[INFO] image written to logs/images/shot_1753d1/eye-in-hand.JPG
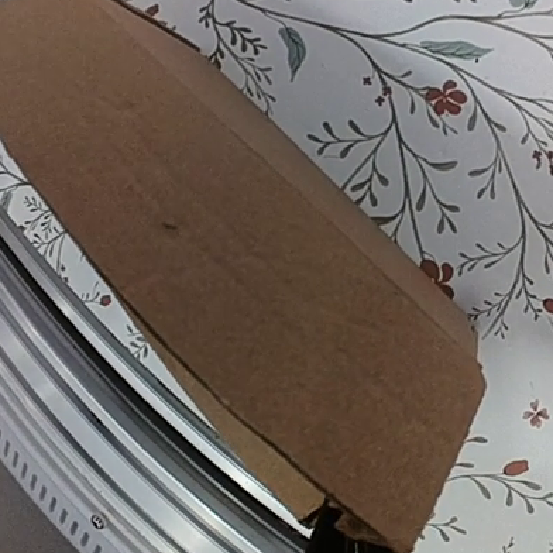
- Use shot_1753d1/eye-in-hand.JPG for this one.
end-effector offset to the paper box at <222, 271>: Left: 2 centimetres, then up: 5 centimetres, then forward: 1 centimetre
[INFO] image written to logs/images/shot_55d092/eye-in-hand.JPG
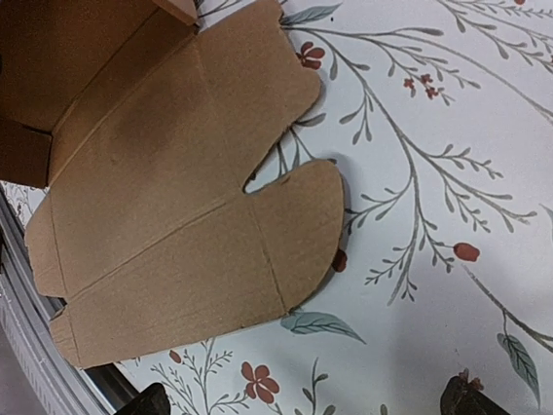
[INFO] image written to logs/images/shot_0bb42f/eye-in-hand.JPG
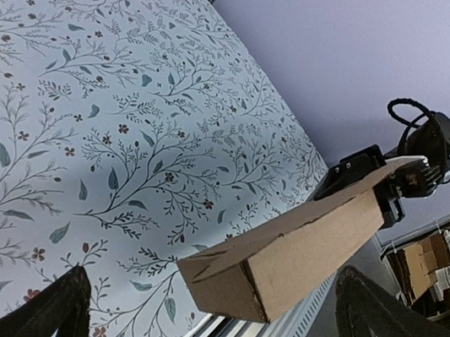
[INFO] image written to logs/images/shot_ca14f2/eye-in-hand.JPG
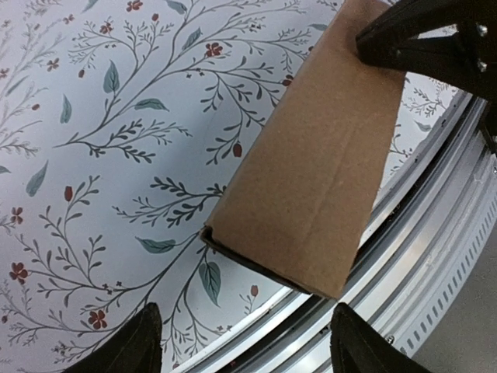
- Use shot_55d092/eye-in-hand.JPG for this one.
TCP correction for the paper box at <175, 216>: Left: 6 centimetres, then up: 3 centimetres
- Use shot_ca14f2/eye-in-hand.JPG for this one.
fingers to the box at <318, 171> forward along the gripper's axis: 3 centimetres
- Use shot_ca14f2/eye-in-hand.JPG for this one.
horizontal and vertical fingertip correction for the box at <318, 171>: Right: 3 centimetres, then up: 5 centimetres
